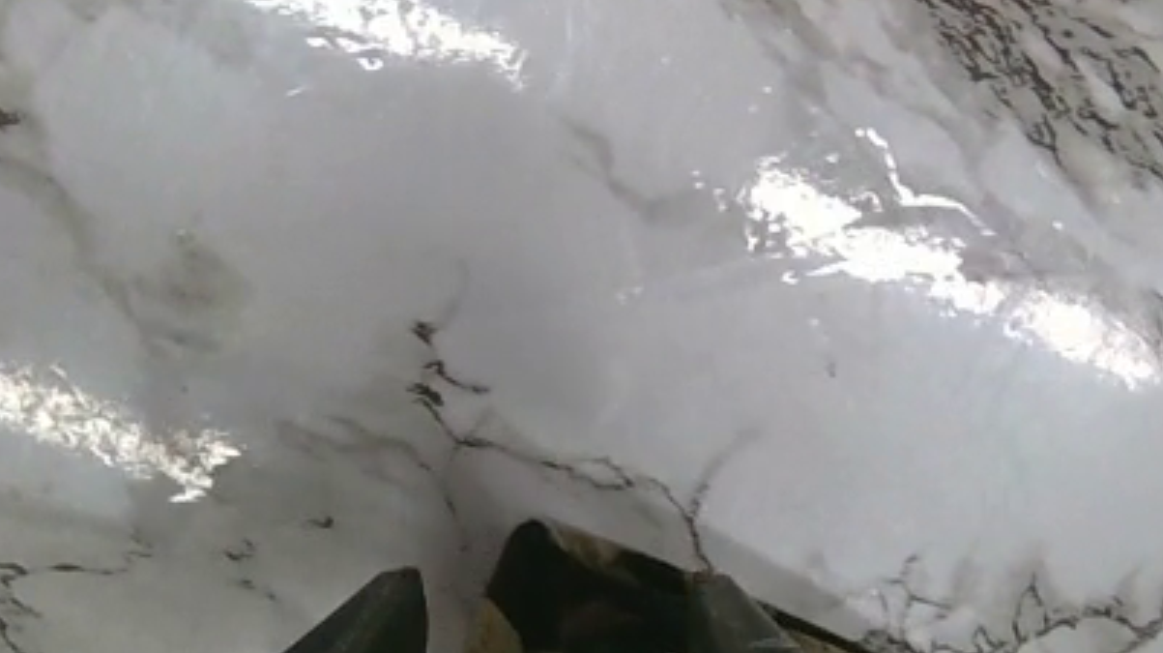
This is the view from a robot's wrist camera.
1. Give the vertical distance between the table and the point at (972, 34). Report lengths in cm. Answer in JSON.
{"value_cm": 0.0}
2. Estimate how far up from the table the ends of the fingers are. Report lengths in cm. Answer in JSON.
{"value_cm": 4.0}
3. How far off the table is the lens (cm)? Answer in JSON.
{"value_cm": 17.8}
